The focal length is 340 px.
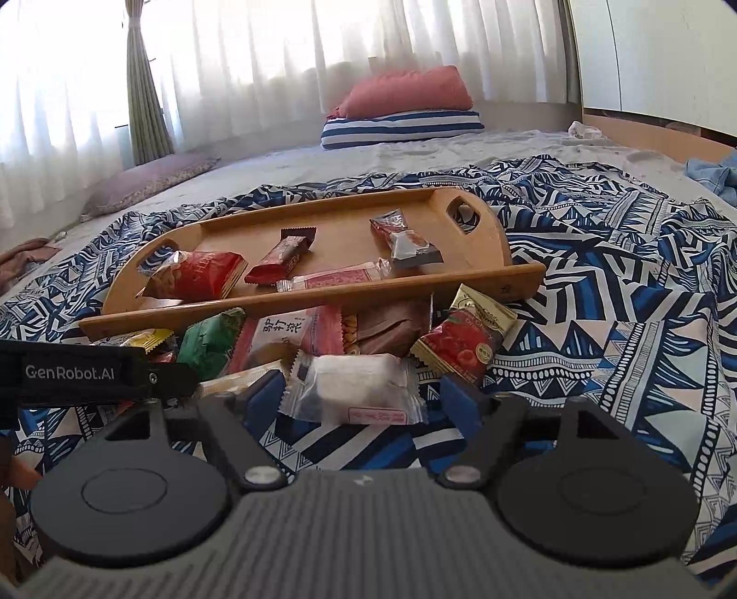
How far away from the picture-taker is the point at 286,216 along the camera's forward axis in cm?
42.7

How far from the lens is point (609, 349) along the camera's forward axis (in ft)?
0.506

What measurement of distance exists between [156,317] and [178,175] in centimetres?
141.2

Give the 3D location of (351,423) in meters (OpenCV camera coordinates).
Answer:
(-0.006, 0.057, 0.145)

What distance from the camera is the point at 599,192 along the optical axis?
424 mm

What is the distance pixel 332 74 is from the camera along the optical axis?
139.8 cm

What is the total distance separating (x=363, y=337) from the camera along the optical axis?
0.190 meters

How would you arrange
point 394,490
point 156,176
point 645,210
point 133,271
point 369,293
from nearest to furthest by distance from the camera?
point 394,490 → point 369,293 → point 133,271 → point 645,210 → point 156,176

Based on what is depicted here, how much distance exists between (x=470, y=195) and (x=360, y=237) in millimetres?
118

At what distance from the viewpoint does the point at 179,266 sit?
0.246 metres

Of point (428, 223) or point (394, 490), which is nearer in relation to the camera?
point (394, 490)

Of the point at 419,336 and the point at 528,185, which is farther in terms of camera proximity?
the point at 528,185

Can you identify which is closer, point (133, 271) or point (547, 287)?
point (547, 287)

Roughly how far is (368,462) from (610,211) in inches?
16.12

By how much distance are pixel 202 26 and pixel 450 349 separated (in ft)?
6.566

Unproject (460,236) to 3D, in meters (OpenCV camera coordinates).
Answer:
(0.085, -0.051, 0.293)

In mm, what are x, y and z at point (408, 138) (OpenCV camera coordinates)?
(161, -573, 1177)

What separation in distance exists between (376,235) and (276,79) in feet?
5.053

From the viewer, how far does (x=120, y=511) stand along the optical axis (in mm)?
38

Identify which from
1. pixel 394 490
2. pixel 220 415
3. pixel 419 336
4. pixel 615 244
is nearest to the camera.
pixel 394 490

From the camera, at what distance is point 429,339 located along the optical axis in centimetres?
16.6

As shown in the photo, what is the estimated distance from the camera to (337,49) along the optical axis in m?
1.338

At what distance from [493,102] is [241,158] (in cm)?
129.7
